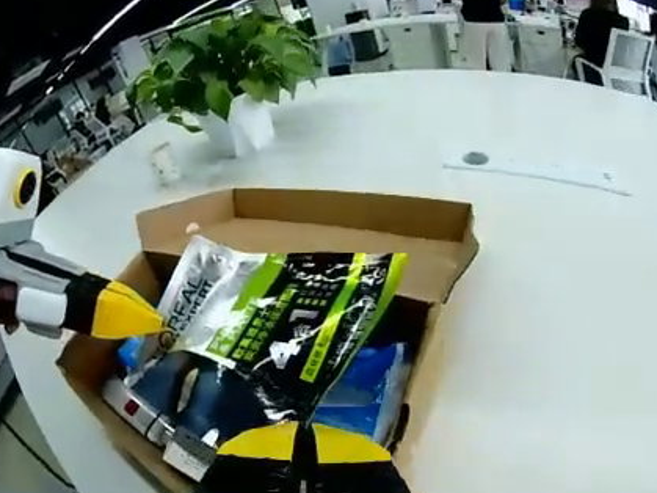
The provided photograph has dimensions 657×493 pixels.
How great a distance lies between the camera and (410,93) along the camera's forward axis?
0.74 m

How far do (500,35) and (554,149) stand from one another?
2414mm

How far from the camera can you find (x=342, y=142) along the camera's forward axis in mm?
588

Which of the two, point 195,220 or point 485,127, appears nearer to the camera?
point 195,220

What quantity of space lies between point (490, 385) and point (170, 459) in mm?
229

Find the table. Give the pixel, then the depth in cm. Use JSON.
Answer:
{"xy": [573, 288], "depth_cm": 24.9}

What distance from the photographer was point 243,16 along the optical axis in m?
0.51

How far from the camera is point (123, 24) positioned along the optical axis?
174.90 inches

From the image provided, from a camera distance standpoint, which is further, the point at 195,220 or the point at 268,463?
the point at 195,220

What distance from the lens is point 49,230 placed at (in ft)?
2.68

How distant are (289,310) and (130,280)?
223 mm

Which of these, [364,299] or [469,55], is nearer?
[364,299]

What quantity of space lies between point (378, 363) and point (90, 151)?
6.08m

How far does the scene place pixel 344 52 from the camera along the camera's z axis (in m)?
3.73

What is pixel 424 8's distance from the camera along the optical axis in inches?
157.22

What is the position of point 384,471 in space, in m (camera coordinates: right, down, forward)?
(0.016, 0.057, 0.070)

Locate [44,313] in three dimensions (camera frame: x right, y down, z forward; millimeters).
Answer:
(-158, 35, 132)

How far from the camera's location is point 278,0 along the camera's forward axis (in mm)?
4809
